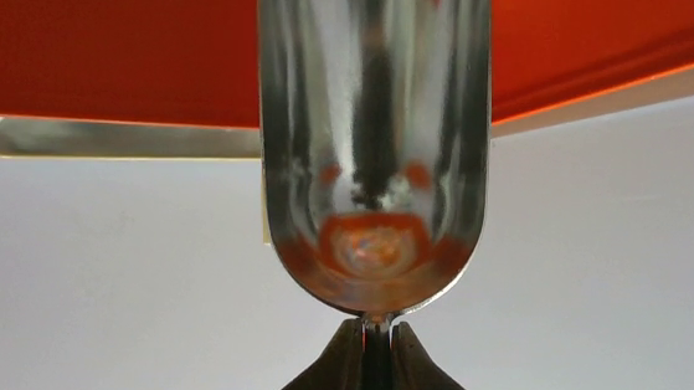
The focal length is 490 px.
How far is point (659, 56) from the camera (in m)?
0.135
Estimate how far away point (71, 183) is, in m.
0.513
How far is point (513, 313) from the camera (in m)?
0.591
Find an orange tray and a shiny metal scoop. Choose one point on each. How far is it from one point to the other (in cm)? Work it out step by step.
Orange tray: at (92, 36), depth ≈ 13.8 cm
Shiny metal scoop: at (376, 46), depth ≈ 11.5 cm
Offset across the image ≈ 8.3 cm
Depth offset = 13.8 - 11.5 = 2.3 cm
Total distance = sqrt(offset across the image^2 + depth offset^2) = sqrt(8.3^2 + 2.3^2) = 8.6 cm
